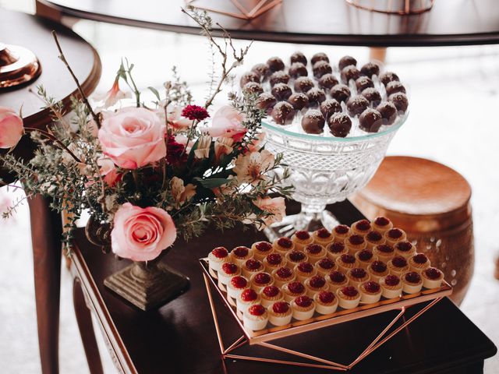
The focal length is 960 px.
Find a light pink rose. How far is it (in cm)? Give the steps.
Position in the image: (132, 137)
Endpoints: (99, 132), (164, 142)
Size in pixels = √((164 − 99)² + (142 − 132)²) = 66 px
Physical size ≈ 7.8 cm
Depth = focal length × physical size / size in pixels = 960 × 7.8 / 66 = 113.5 cm
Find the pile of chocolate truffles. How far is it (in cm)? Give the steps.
Position in the image: (326, 94)
Endpoints: (240, 83), (407, 104)
Size in pixels = √((407 − 240)² + (104 − 83)²) = 168 px
Physical size ≈ 26.6 cm
Depth = focal length × physical size / size in pixels = 960 × 26.6 / 168 = 152.0 cm
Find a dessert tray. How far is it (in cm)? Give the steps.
Position in the image: (313, 297)
Endpoints: (210, 301), (440, 271)
Size in pixels = √((440 − 210)² + (301 − 271)²) = 232 px
Physical size ≈ 30.9 cm
Depth = focal length × physical size / size in pixels = 960 × 30.9 / 232 = 127.9 cm
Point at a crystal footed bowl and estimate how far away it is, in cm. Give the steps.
Position in the image: (324, 169)
Endpoints: (267, 228), (407, 111)
Size in pixels = √((407 − 267)² + (228 − 111)²) = 182 px
Physical size ≈ 28.2 cm
Depth = focal length × physical size / size in pixels = 960 × 28.2 / 182 = 148.7 cm
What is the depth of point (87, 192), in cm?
122.3
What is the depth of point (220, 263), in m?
1.30
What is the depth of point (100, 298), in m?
1.37
